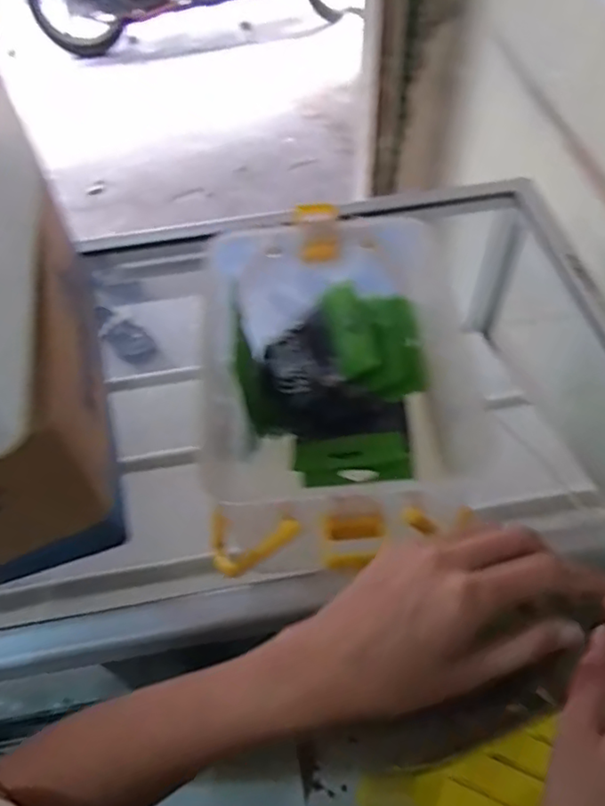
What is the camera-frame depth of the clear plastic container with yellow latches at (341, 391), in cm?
50.1
